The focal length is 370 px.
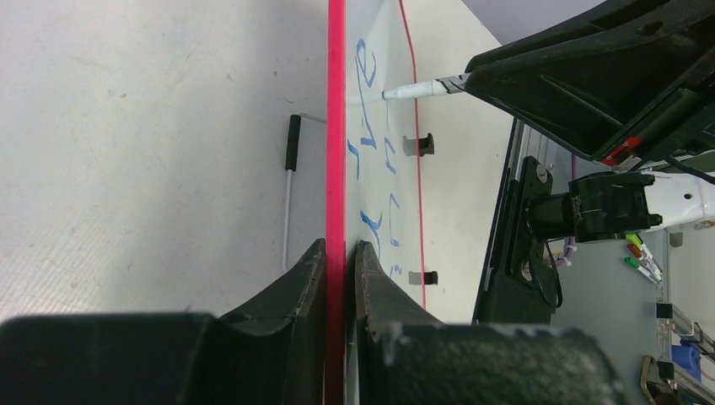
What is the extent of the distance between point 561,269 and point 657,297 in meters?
0.389

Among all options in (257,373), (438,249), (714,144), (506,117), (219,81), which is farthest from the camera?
(506,117)

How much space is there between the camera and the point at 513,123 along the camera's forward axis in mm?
566

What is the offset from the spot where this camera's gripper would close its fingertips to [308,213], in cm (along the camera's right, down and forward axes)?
(-3.9, -1.1, 19.4)

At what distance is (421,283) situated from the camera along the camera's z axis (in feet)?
1.305

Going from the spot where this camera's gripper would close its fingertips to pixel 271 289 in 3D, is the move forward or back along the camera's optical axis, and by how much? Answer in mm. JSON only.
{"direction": "back", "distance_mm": 57}

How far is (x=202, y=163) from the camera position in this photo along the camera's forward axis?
0.296 m

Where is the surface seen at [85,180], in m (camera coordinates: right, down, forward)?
(-0.187, -0.019, 0.251)

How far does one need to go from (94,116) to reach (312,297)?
0.858 ft

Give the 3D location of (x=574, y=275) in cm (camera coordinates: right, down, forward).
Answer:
(35.9, 11.2, 59.3)

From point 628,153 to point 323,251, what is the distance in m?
0.169

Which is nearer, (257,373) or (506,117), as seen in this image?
(257,373)

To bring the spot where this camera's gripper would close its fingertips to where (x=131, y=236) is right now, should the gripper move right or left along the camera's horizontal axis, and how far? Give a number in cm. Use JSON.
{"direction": "left", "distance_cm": 15.6}

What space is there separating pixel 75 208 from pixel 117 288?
0.061 metres

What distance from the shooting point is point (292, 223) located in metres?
0.333

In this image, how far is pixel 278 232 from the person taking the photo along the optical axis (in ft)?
1.062

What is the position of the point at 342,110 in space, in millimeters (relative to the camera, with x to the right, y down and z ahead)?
(-5, -34, 130)

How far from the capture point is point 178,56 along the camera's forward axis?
0.980ft

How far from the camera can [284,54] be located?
1.167 ft

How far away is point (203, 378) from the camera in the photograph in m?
0.034

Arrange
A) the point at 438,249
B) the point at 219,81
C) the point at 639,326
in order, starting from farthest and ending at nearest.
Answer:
1. the point at 639,326
2. the point at 438,249
3. the point at 219,81

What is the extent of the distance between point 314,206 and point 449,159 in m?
0.206

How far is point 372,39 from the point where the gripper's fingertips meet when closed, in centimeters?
11.4

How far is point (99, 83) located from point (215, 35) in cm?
10.4

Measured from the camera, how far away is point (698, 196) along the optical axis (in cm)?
38.7

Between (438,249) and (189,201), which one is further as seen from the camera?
(438,249)

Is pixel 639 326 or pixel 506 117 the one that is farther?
pixel 639 326
